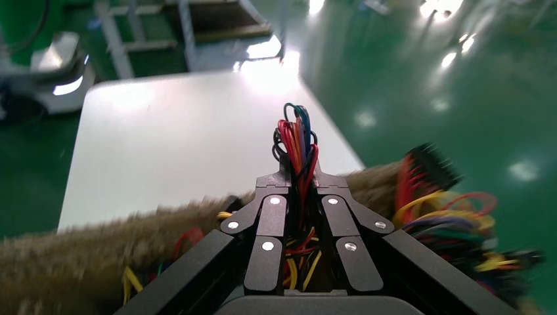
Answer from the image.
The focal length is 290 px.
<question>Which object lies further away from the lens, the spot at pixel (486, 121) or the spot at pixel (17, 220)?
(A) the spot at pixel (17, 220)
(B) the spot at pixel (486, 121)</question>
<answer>B</answer>
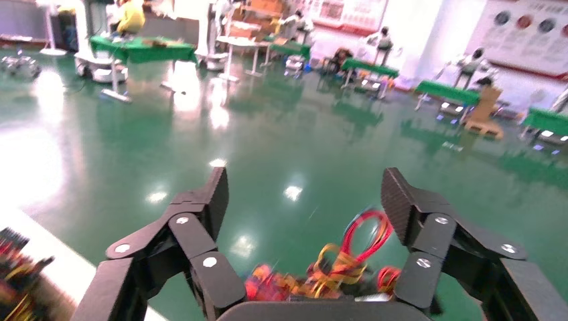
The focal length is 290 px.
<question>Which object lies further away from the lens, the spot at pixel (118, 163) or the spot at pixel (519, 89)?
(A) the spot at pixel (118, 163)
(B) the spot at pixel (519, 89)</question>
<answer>B</answer>
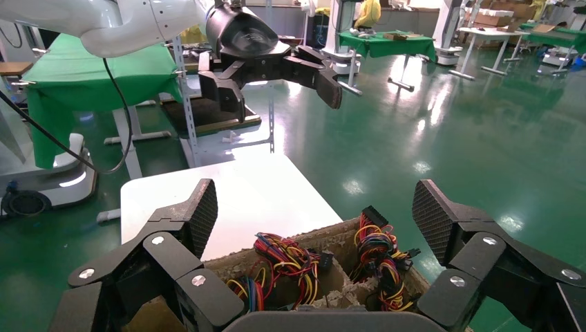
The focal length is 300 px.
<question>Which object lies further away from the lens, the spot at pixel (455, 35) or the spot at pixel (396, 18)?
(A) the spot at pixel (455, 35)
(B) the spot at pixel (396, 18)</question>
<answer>B</answer>
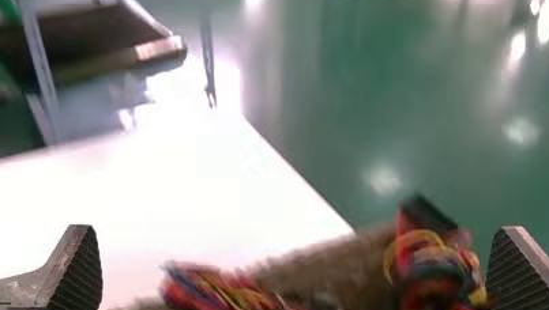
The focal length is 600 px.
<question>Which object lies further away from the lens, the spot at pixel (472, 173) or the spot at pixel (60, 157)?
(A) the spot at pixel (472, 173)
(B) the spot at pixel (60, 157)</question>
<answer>A</answer>
